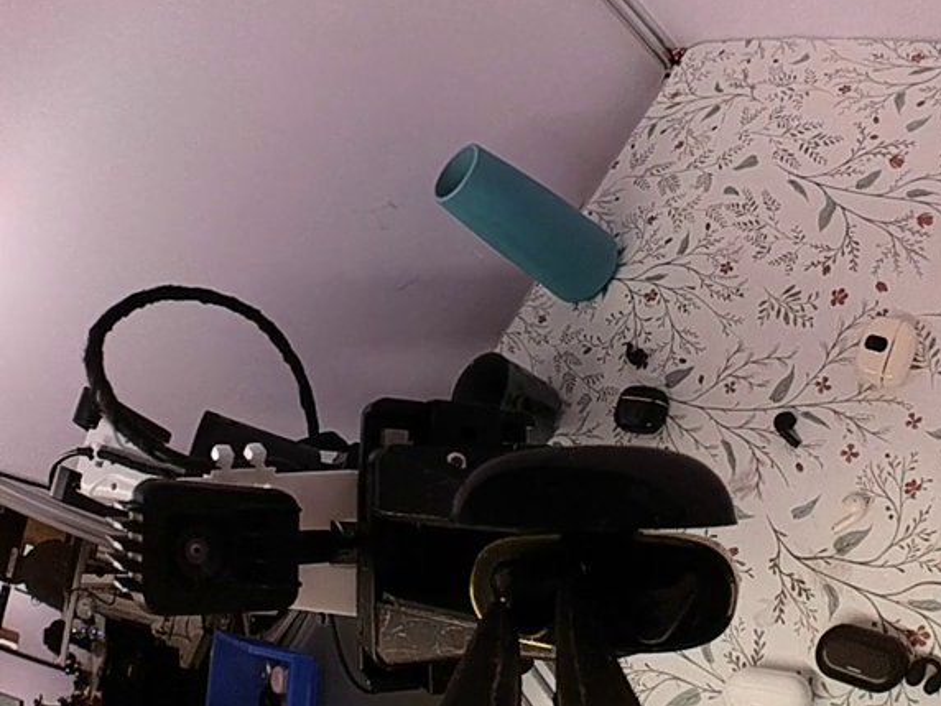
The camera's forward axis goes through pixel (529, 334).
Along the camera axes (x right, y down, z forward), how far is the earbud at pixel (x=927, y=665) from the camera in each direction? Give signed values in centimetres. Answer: (25.4, 21.1, 25.2)
